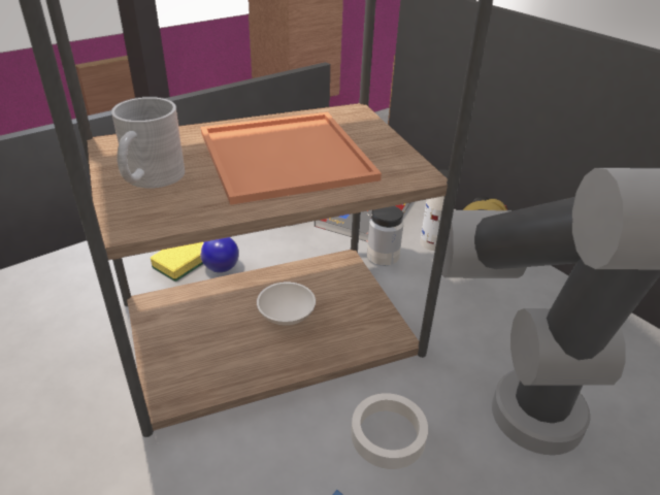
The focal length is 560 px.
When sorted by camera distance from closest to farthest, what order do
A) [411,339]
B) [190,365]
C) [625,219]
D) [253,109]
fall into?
1. [625,219]
2. [190,365]
3. [411,339]
4. [253,109]

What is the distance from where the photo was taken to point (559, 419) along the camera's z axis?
2.330 feet

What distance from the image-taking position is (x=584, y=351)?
62.0cm

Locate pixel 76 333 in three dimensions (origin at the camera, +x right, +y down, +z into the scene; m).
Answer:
(-0.390, 0.133, 0.862)

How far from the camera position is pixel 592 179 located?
51.7 centimetres

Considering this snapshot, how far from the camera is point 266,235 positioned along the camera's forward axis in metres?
1.085

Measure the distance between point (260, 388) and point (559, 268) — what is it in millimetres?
719

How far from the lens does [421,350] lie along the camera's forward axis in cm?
83.4

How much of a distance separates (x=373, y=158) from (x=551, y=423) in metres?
0.407

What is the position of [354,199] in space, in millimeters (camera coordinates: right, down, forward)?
(28, -55, 637)

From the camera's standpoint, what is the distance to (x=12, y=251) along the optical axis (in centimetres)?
109.8

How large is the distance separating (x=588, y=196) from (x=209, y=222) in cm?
37.6

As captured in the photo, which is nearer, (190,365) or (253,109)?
(190,365)

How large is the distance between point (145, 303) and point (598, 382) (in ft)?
2.164

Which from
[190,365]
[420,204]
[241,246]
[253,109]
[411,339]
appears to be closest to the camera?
[190,365]

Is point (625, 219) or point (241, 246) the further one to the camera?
point (241, 246)

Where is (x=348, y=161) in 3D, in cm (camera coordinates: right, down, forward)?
(2.3, -10.8, 70.5)

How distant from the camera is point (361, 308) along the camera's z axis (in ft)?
2.961

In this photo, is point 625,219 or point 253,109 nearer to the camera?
point 625,219

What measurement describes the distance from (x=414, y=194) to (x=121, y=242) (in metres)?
0.329

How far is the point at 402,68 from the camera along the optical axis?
132.9 cm

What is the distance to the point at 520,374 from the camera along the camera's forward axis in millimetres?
689

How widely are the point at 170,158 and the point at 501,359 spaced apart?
1.827ft
